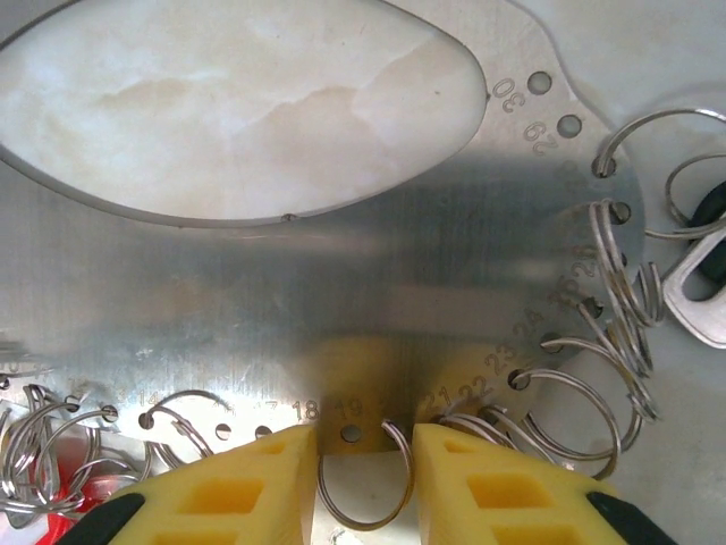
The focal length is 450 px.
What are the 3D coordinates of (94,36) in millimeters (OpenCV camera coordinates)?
(-59, -53, 98)

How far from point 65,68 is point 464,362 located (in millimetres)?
110

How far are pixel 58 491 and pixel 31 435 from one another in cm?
1.6

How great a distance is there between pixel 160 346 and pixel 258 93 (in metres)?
0.062

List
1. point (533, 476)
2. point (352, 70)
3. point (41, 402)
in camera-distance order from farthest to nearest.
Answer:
point (41, 402) → point (352, 70) → point (533, 476)

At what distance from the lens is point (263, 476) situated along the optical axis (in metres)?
0.069

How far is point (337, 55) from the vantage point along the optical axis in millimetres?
90

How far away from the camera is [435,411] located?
0.096 metres

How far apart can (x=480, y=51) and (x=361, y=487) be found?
9.5 centimetres

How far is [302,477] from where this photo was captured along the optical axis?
0.253 ft

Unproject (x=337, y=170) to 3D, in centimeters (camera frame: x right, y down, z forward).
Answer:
(-0.5, -2.2, 9.3)

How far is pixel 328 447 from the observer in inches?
3.96

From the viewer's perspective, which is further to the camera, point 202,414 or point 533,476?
point 202,414

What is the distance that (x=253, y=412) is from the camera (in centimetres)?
10.3

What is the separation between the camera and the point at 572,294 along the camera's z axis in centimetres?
8.8

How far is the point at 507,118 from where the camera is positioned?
3.39 inches

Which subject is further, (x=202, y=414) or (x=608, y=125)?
(x=202, y=414)

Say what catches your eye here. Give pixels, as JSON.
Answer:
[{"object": "keyring", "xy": [326, 495]}]
